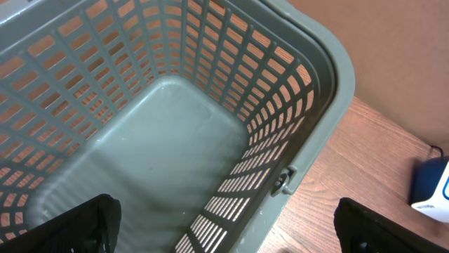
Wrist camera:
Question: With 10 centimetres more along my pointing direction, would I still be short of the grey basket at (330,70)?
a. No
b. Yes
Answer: b

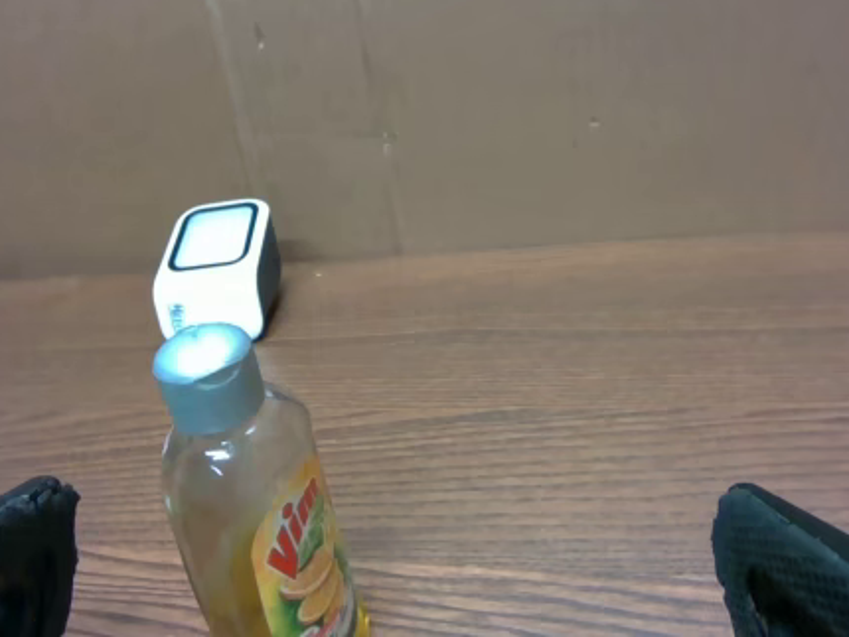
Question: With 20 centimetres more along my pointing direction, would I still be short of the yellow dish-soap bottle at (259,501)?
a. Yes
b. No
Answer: b

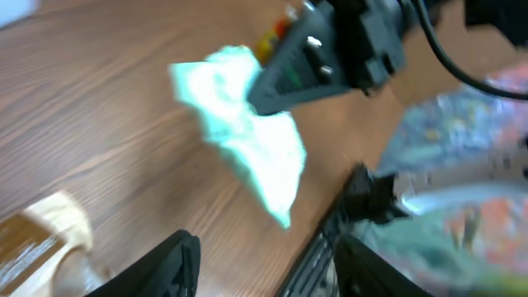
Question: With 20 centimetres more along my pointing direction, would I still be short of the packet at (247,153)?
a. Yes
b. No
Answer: b

